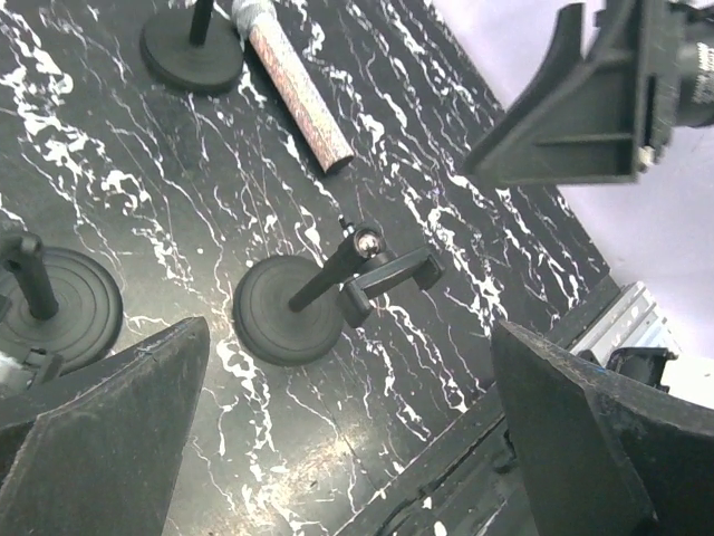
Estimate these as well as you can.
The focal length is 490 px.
Operator: What's the depth to the spot at x=63, y=132?
A) 16.5 centimeters
B) 73.6 centimeters
C) 27.2 centimeters
D) 44.7 centimeters
Robot: D
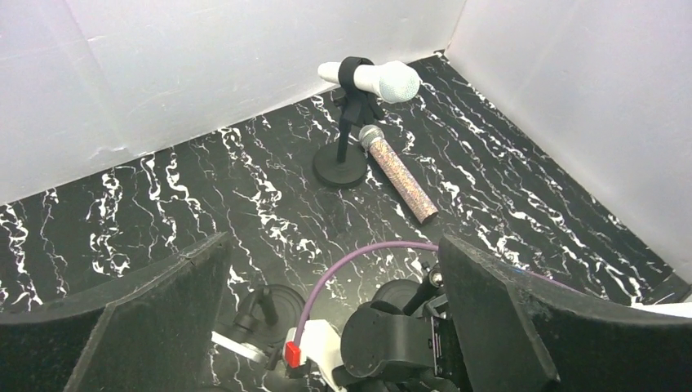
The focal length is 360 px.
Operator: What's the depth to the spot at x=68, y=264?
A) 56.6 centimeters
B) 28.0 centimeters
C) 13.9 centimeters
Robot: A
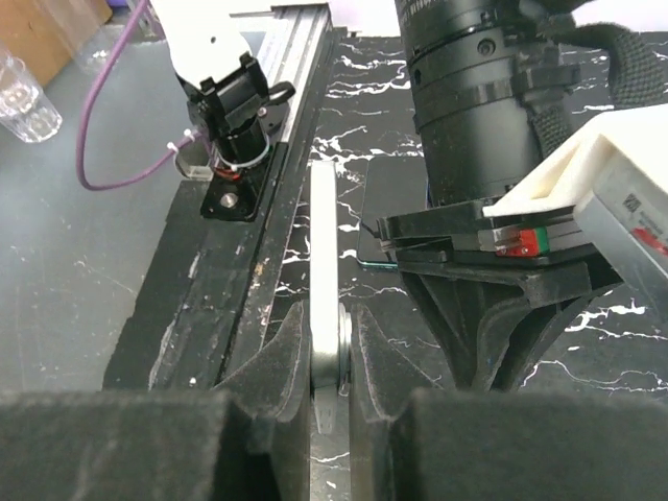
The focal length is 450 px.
Operator: What's the depth to the spot at x=188, y=288?
A) 25.6 centimeters
B) 49.4 centimeters
Robot: B
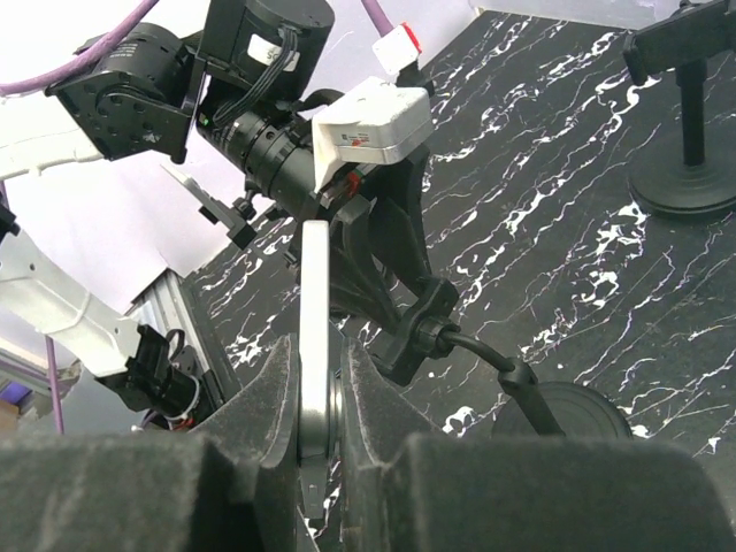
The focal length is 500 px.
Operator: What's the depth to the spot at x=677, y=130?
A) 55.9 centimeters
B) 28.3 centimeters
Robot: A
